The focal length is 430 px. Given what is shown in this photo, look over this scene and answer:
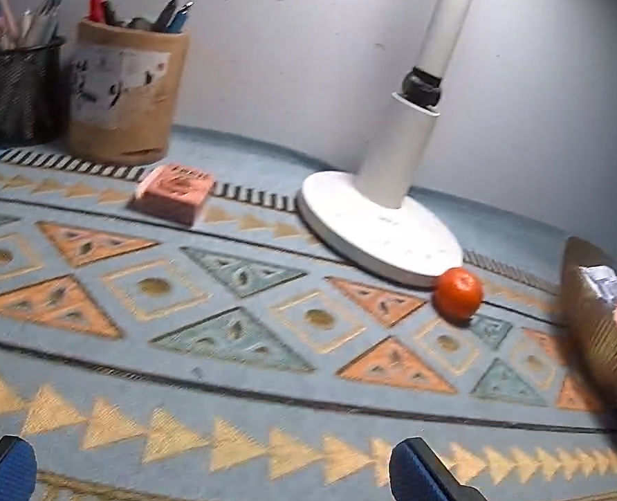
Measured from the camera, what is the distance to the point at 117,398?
162 mm

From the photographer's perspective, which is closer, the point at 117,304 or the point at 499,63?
the point at 117,304

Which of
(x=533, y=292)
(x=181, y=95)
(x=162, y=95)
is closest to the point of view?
(x=162, y=95)

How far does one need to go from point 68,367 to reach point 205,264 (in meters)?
0.11

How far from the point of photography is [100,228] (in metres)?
0.25

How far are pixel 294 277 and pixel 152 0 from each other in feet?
0.96

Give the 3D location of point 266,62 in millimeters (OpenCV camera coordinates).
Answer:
(-32, -185, 388)

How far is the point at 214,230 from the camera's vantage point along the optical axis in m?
0.29

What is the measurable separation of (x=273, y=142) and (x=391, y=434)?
0.32 meters

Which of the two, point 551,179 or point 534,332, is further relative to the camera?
point 551,179

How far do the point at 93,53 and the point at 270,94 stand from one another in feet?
0.59

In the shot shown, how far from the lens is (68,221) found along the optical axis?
250 millimetres

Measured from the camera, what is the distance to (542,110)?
1.434 feet

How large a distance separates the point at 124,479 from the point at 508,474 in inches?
8.26

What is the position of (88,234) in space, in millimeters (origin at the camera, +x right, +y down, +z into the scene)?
(-138, -13, 246)

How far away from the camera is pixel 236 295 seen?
0.25 metres

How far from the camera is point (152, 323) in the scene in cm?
20.5

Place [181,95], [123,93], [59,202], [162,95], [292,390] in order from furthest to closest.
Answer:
[181,95] → [162,95] → [123,93] → [59,202] → [292,390]

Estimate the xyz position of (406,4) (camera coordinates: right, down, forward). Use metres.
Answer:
(0.110, -0.244, 0.367)

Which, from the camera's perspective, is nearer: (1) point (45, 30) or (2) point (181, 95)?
(1) point (45, 30)

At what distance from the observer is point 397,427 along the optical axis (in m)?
0.21

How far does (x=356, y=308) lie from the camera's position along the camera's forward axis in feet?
0.91

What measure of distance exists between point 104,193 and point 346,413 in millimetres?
230
